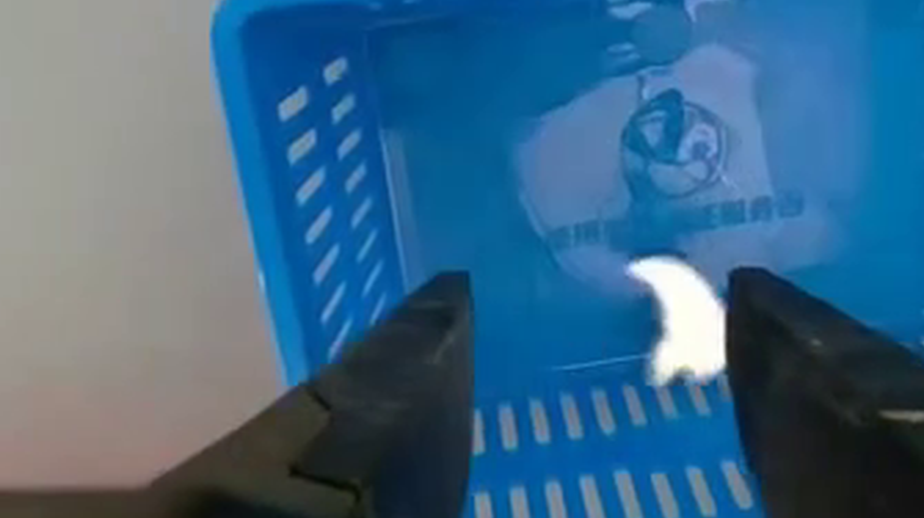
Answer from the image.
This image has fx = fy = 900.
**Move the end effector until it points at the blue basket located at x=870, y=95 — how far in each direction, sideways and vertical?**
Right 6.7 centimeters; up 0.5 centimeters.

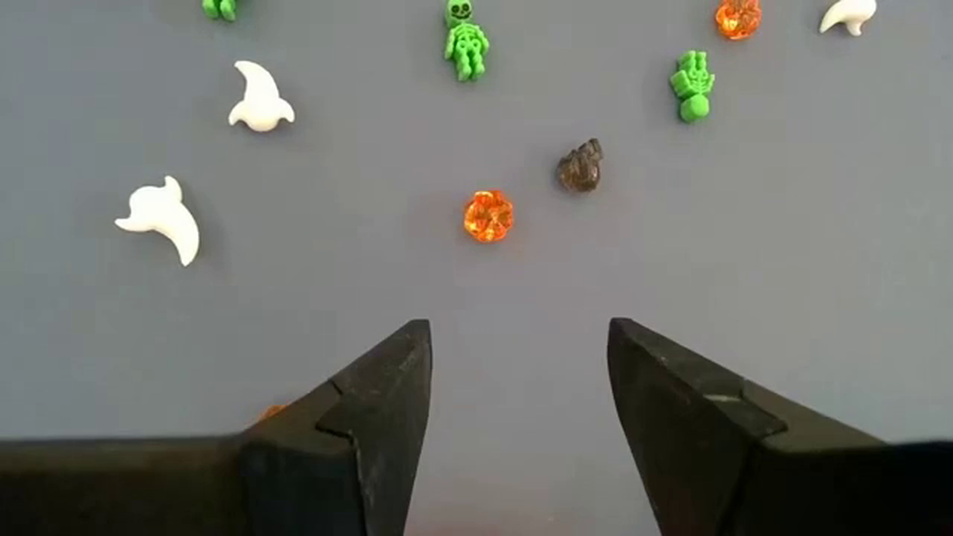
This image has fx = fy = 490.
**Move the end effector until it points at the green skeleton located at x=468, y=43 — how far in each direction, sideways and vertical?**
Left 1.2 centimeters; up 7.4 centimeters.

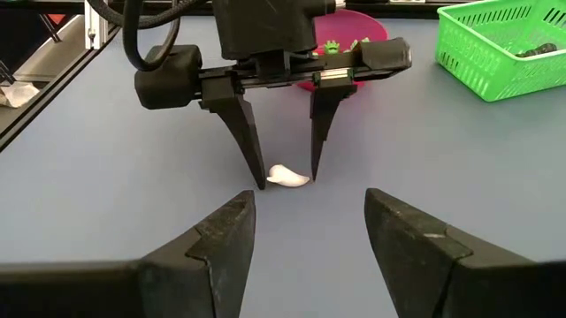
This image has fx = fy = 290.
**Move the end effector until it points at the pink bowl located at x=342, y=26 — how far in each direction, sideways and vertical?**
Right 6.2 centimeters; up 8.2 centimeters.

